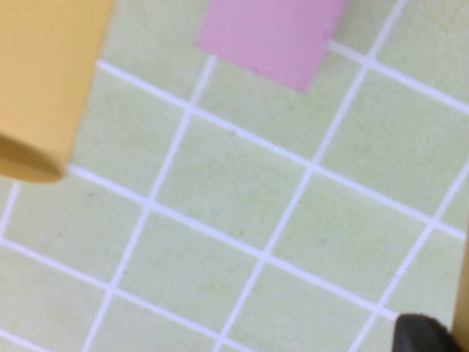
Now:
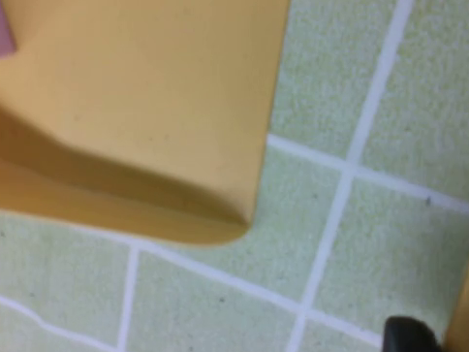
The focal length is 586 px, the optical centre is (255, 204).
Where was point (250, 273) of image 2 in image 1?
[115, 183]
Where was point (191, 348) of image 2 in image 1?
[60, 240]
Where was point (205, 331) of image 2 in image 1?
[74, 226]
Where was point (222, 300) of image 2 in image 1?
[91, 202]
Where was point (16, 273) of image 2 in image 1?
out of view
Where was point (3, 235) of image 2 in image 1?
out of view
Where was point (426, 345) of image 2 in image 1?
on the gripper
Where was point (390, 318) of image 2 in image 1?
on the gripper
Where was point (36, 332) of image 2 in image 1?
out of view
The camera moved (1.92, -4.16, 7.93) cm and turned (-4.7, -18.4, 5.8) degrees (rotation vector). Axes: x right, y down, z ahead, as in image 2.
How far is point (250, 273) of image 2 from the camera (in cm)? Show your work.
Match in image 1: (115, 183)
Lens distortion: small
Without the rotation = (115, 183) rotated by (4.7, 18.4, -5.8) degrees = (302, 140)
Shift in y = 140 − 273 = -133 px
Pixels from centre = 140 − 204 = -64 px
Depth = (focal length × move down − pixels from centre × move ahead) ÷ shift = (586 × (-4.16) − (-64) × 7.93) ÷ (-133) = (-2437.76 − (-507.52)) ÷ (-133) = -1930.24 ÷ (-133) = 14.5 cm
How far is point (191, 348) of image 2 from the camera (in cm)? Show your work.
Match in image 1: (60, 240)
Lens distortion: small
Without the rotation = (60, 240) rotated by (4.7, 18.4, -5.8) degrees = (257, 200)
Shift in y = 200 − 348 = -148 px
Pixels from centre = 200 − 204 = -4 px
Depth = (focal length × move down − pixels from centre × move ahead) ÷ shift = (586 × (-4.16) − (-4) × 7.93) ÷ (-148) = (-2437.76 − (-31.72)) ÷ (-148) = -2406.04 ÷ (-148) = 16.3 cm
